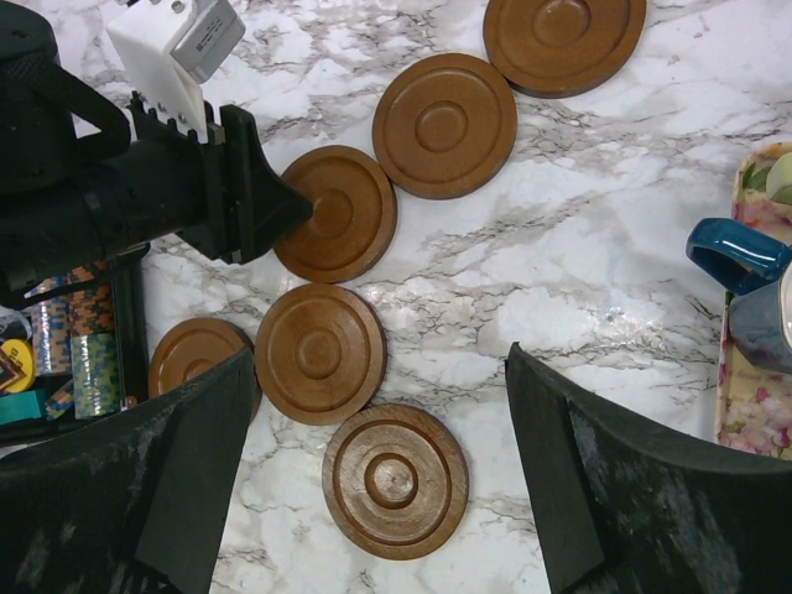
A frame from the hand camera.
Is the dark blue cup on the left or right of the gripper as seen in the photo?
right
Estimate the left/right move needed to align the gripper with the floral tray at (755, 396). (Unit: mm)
224 mm right
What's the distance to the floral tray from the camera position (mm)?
approx. 294 mm
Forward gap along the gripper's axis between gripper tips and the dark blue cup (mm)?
approx. 72 mm
